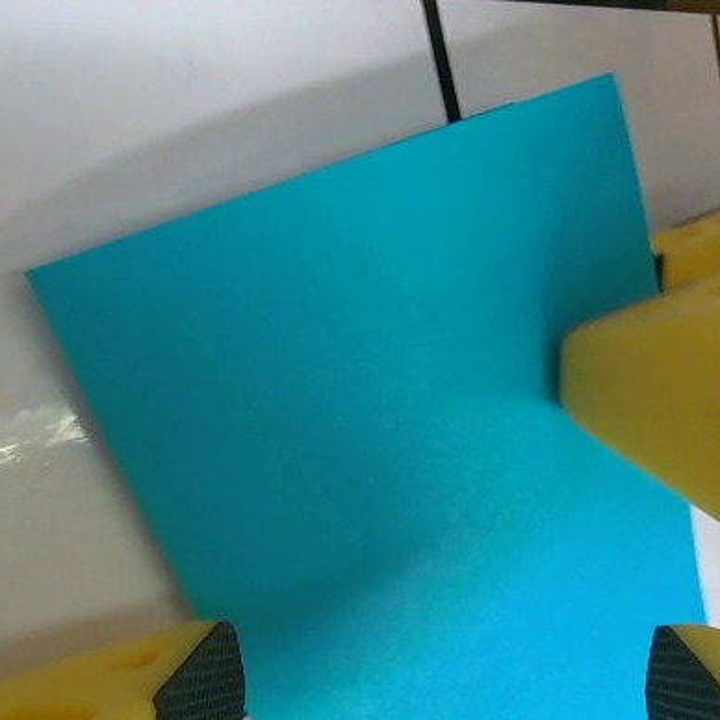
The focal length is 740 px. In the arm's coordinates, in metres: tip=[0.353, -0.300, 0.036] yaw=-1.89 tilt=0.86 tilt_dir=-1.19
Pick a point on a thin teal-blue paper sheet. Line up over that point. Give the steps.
Thin teal-blue paper sheet: pixel (312, 359)
Where the gripper would land: (345, 622)
Offset right in the image ~ -0.008 m
Offset up in the image ~ 0.040 m
Image right, in the arm's axes = (cos(yaw), sin(yaw)) = (cos(-1.89), sin(-1.89)) = (-0.314, -0.949)
Image up, in the arm's axes = (-sin(yaw), cos(yaw)) = (0.949, -0.314)
Move = offset right * image right + offset up * image up = -0.008 * (-0.314, -0.949) + 0.040 * (0.949, -0.314) = (0.040, -0.005) m
New position = tip + move = (0.353, -0.300) + (0.040, -0.005) = (0.393, -0.305) m
Length of the move = sqrt(0.040**2 + (-0.005)**2) = 0.040 m
Lined up to begin with (within 0.02 m)? 0.040 >= 0.02, so no
